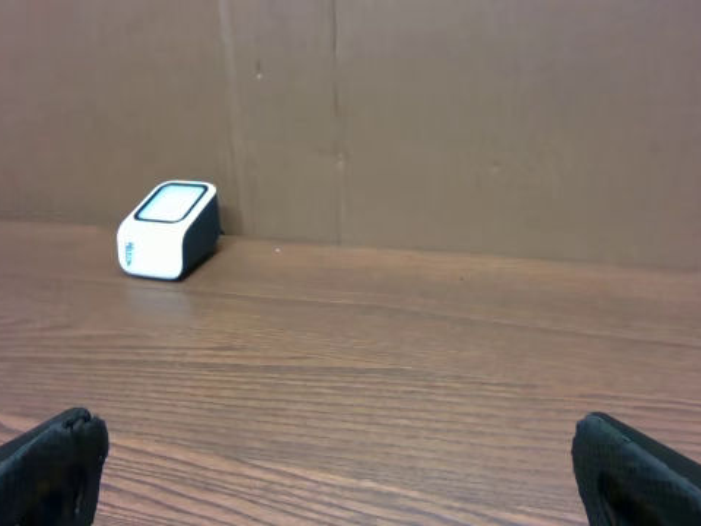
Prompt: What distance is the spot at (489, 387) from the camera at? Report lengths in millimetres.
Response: Around 384 millimetres

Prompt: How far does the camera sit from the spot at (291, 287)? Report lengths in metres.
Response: Around 0.546 metres

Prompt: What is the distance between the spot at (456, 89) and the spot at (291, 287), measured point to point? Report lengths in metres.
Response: Around 0.295 metres

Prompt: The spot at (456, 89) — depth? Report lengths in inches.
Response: Around 21.3 inches

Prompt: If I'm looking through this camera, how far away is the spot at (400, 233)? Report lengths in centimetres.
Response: Around 63.5 centimetres

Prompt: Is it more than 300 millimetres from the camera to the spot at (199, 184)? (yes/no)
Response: Yes

